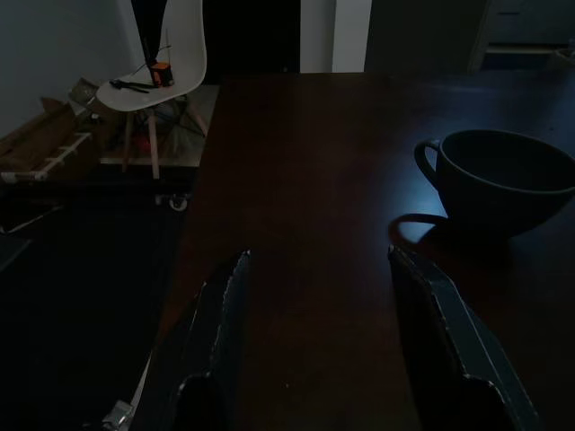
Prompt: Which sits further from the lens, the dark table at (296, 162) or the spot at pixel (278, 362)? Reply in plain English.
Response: My answer is the dark table at (296, 162).

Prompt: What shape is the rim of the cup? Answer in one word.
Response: Round

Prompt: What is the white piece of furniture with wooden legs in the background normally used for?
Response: It is normally used for sitting on.

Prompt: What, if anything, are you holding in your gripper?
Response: My gripper is open and isn't holding anything.

